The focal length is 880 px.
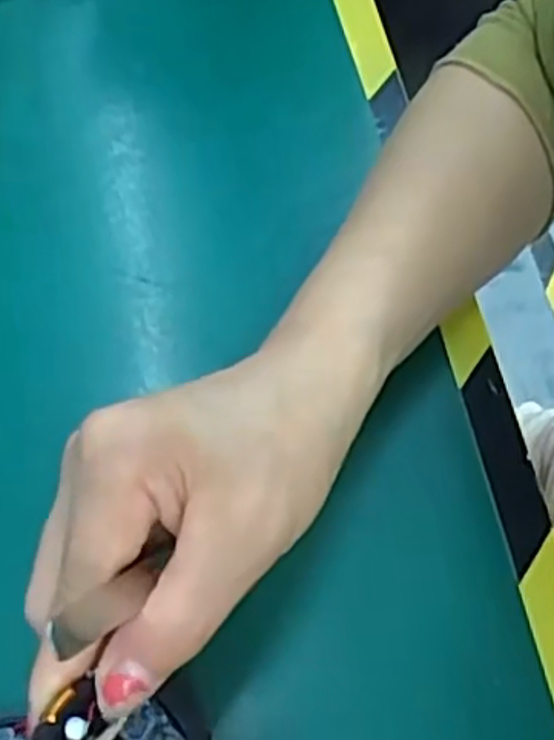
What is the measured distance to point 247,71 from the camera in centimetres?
42.4

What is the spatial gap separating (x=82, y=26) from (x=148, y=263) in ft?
0.472

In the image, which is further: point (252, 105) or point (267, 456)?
point (252, 105)

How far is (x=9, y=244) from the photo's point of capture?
368mm

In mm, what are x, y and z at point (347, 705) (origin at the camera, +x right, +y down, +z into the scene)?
(24, 117, 308)

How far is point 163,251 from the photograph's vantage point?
365mm

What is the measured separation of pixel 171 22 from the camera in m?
0.439

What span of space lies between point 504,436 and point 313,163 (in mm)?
150

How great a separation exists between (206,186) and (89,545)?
213 millimetres

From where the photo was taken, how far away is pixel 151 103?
0.403 metres

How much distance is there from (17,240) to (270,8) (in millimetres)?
184

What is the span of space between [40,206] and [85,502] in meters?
0.199

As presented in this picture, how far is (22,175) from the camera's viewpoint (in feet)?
1.254

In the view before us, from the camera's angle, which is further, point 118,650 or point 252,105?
point 252,105

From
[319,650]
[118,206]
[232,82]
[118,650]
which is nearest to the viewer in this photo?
[118,650]

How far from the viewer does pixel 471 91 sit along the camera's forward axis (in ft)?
1.112

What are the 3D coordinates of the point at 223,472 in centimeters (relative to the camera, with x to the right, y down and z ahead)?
(-1.4, 2.6, 22.4)

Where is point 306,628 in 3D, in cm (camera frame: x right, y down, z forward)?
(1.0, 9.2, 31.5)

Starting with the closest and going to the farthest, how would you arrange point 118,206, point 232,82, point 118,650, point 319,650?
point 118,650 → point 319,650 → point 118,206 → point 232,82

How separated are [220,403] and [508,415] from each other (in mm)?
146

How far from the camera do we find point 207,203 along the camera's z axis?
38.3 cm

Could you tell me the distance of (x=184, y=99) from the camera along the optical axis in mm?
410

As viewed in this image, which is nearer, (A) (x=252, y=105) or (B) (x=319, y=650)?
(B) (x=319, y=650)
